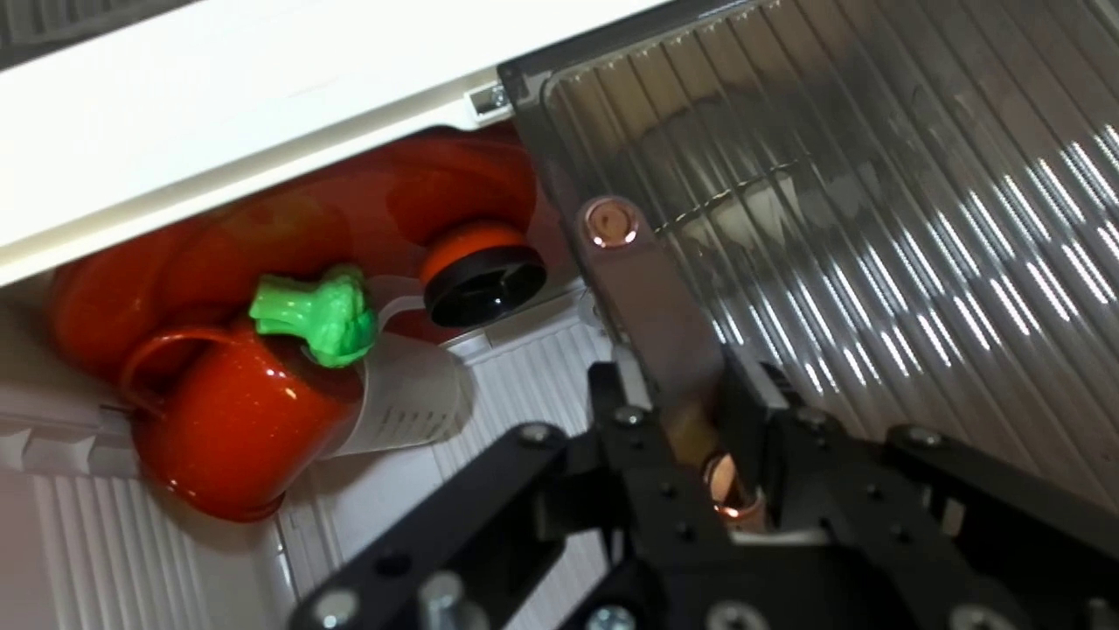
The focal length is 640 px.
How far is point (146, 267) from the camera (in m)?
0.280
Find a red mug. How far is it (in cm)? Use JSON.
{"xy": [254, 409], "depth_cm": 32.8}
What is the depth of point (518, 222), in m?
0.370
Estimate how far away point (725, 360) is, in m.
0.162
